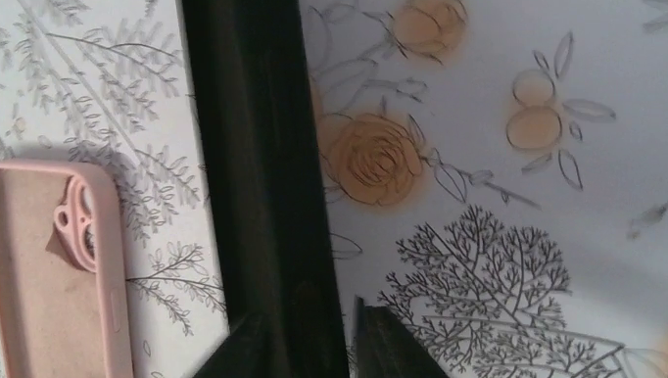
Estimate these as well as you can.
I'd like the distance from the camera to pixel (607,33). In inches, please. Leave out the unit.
4.0
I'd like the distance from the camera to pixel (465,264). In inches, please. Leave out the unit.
4.8
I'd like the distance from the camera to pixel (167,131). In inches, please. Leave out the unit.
5.9
